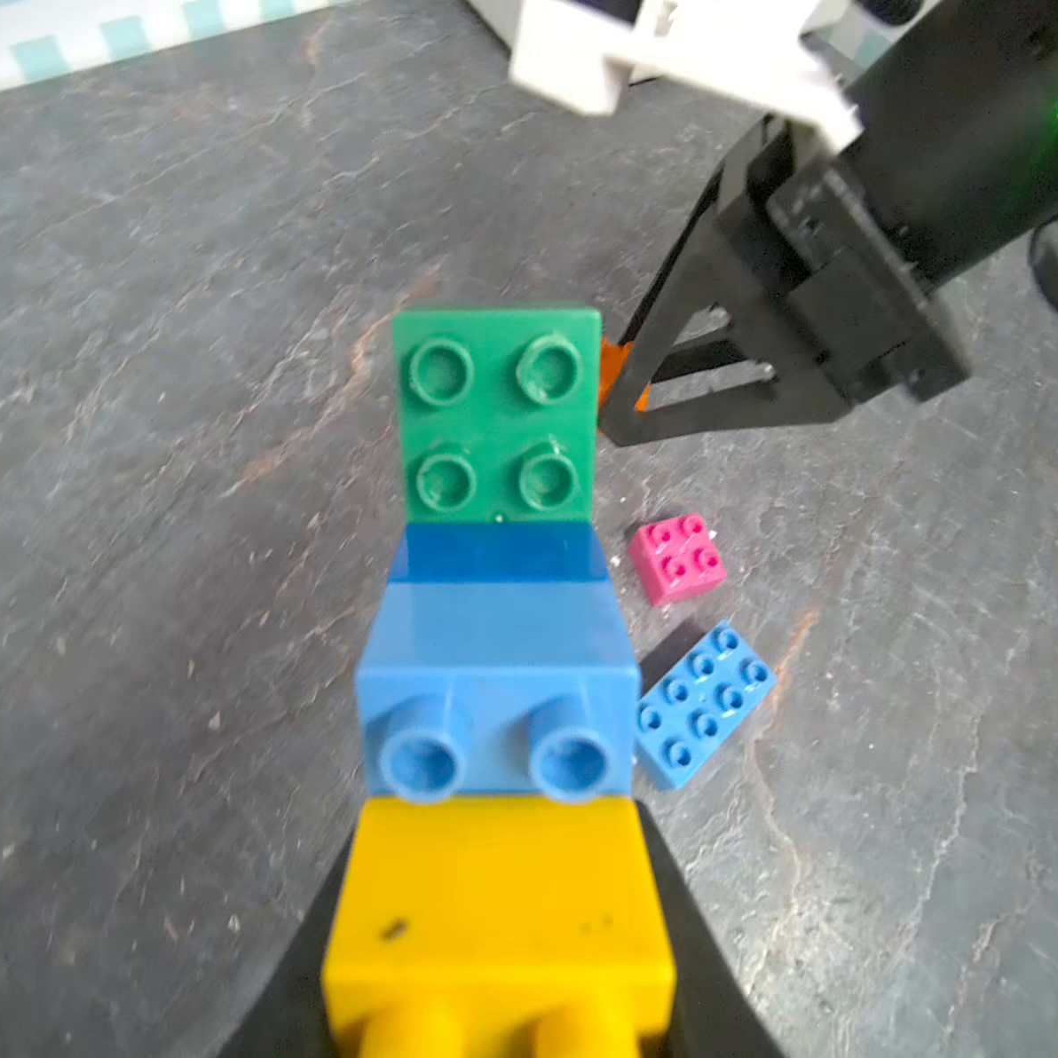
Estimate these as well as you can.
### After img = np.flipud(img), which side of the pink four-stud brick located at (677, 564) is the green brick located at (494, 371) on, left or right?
left

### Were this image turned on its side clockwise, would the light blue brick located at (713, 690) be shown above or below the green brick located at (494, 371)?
below

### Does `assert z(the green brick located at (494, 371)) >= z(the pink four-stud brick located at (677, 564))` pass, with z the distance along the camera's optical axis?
no

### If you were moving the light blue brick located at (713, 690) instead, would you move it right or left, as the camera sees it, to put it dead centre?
left

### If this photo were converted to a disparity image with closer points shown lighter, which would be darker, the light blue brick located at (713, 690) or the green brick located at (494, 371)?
the light blue brick

